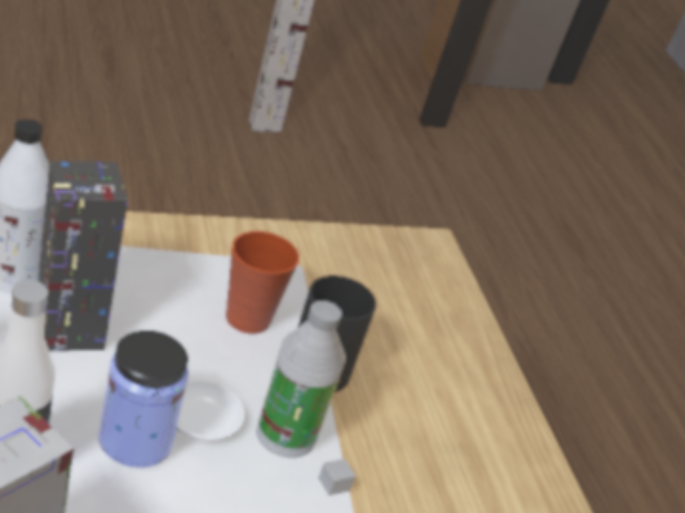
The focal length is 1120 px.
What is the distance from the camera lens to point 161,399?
1045mm

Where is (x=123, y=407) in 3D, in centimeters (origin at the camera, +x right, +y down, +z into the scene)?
(-20.8, 14.3, 105.1)

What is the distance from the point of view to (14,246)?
4.010ft

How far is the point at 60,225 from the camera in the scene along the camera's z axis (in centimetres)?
110.4

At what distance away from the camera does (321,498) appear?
113.7 cm

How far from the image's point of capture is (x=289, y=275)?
1267 millimetres

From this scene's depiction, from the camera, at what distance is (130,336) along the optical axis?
3.500 feet

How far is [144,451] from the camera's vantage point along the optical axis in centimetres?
108.3

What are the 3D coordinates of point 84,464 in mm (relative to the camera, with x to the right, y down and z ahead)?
(-255, 207, 1089)

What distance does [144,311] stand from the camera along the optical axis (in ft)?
4.258

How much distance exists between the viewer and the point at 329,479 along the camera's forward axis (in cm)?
113.7

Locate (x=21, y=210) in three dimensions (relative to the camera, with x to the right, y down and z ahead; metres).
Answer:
(-0.346, -0.052, 1.195)
